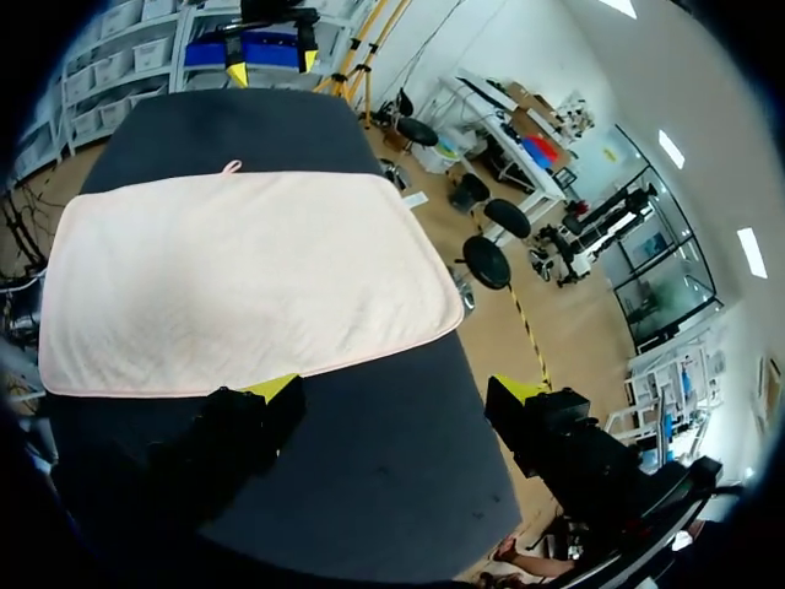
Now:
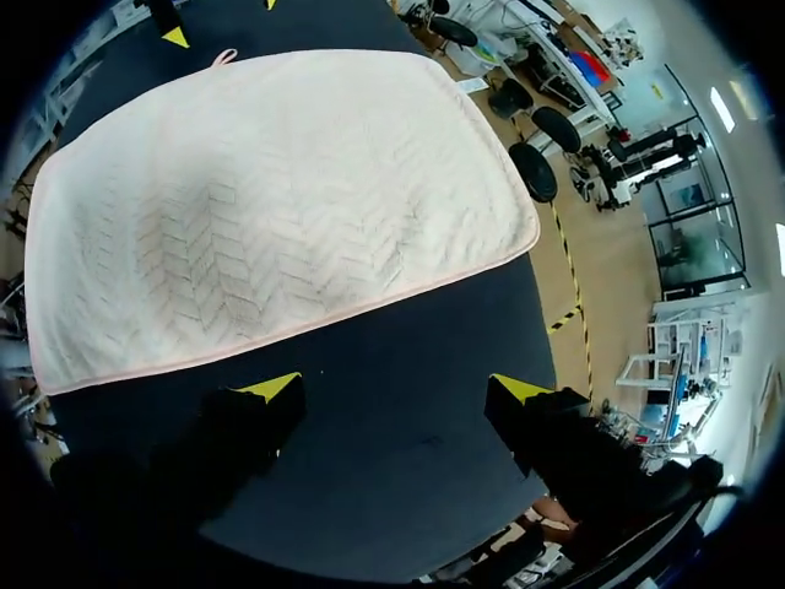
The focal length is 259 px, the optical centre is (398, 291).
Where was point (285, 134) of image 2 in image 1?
[275, 244]
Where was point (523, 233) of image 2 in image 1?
[449, 317]
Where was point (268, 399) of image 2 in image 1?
on the gripper
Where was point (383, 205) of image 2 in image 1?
[340, 301]
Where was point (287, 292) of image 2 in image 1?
[274, 355]
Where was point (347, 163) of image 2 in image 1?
[317, 270]
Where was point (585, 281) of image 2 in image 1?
[551, 356]
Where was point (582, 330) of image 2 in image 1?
hidden
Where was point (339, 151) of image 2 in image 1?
[312, 261]
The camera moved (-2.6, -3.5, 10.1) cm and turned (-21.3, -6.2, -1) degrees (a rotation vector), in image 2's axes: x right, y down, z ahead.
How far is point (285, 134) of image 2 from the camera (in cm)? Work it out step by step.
Match in image 1: (275, 244)
Lens distortion: too large to triangulate
Depth ≈ 20.7 cm
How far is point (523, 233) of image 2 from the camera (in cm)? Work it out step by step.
Match in image 1: (449, 317)
Lens distortion: too large to triangulate
Depth ≈ 27.8 cm
